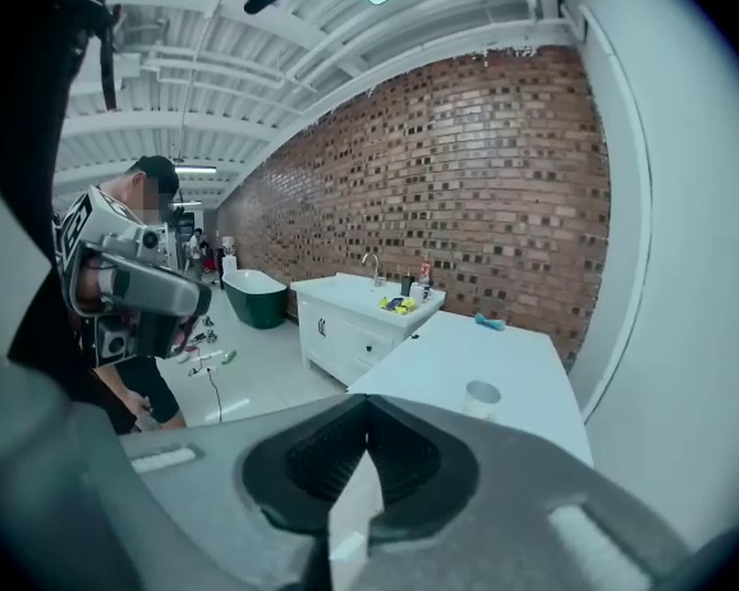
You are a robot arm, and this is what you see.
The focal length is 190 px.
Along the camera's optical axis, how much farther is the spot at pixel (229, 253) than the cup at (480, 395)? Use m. About 3.92 meters
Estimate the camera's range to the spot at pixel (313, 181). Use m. About 1.86 meters
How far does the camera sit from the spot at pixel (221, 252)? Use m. About 4.20 meters
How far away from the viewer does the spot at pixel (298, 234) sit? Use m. About 2.20 meters
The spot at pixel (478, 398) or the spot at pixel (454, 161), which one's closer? The spot at pixel (478, 398)
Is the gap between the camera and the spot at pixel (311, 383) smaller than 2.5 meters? Yes
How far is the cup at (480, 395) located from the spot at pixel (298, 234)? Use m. About 2.35 meters
